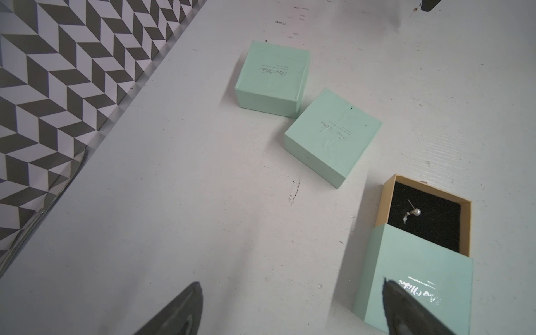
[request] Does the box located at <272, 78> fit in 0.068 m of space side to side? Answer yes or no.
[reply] no
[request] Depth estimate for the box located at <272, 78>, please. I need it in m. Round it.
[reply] 0.25
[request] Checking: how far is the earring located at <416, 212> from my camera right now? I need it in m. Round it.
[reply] 0.21
